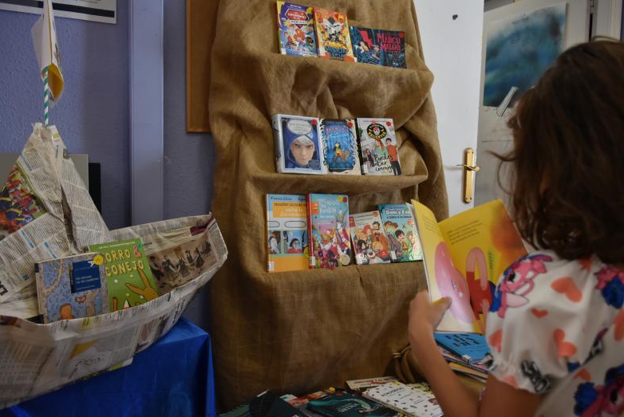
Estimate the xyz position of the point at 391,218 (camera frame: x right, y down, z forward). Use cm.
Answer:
(26, 3, 155)

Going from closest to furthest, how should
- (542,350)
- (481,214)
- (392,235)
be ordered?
(542,350) < (481,214) < (392,235)

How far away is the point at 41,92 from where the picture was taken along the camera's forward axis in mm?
1273

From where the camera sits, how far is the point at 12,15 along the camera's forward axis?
1238 mm

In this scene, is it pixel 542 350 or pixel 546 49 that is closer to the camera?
pixel 542 350

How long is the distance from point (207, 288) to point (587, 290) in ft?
3.57

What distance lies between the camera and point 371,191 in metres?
1.49

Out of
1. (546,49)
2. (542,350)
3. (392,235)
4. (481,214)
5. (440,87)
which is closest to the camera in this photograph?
(542,350)

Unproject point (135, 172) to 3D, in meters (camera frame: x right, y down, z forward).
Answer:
(-0.50, -0.10, 1.34)

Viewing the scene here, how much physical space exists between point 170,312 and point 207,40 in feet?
2.84

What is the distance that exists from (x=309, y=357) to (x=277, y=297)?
0.72 ft

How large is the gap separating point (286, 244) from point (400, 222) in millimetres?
415

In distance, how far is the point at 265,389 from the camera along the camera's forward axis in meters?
1.35

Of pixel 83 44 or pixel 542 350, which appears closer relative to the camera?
pixel 542 350

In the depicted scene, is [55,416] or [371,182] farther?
[371,182]

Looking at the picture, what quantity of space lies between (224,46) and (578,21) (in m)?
2.54

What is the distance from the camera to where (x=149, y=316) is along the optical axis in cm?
85

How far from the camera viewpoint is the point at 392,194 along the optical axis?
159cm

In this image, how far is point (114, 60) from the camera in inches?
53.1

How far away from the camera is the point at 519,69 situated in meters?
3.17

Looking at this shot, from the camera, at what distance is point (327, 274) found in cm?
136

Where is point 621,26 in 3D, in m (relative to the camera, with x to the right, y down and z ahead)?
(1.82, -1.07, 2.81)

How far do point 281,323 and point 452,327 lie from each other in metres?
0.55
